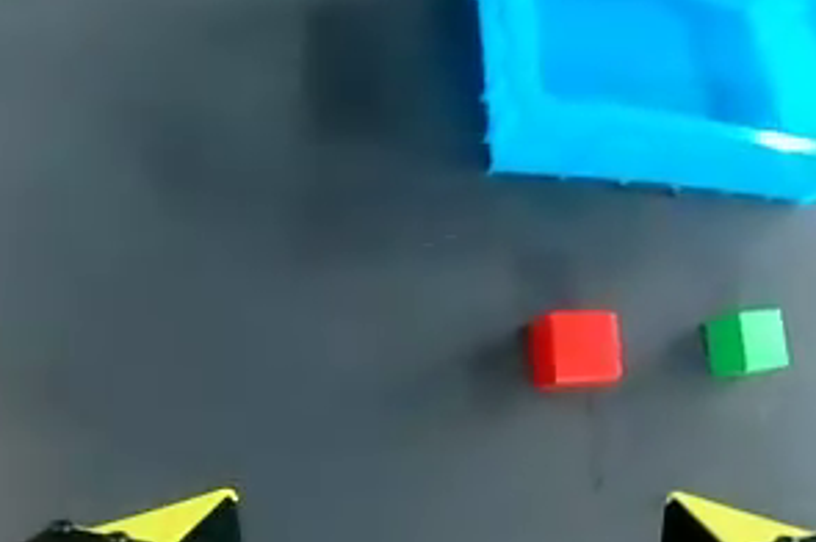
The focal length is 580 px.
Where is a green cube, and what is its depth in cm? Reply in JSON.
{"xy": [742, 341], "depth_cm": 25.3}
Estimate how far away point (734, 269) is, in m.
0.295
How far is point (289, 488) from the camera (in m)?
0.225
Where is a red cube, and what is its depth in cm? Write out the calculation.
Pixel: (576, 347)
Endpoints: (575, 311), (575, 388)
Size in the image = 388 − 311 = 77 px
Physical size ≈ 3.2 cm
Distance from the camera = focal length × physical size ÷ size in the image = 580 × 3.2 ÷ 77 = 24.1 cm
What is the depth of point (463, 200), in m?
0.273
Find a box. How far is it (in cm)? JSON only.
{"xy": [656, 45], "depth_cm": 32.0}
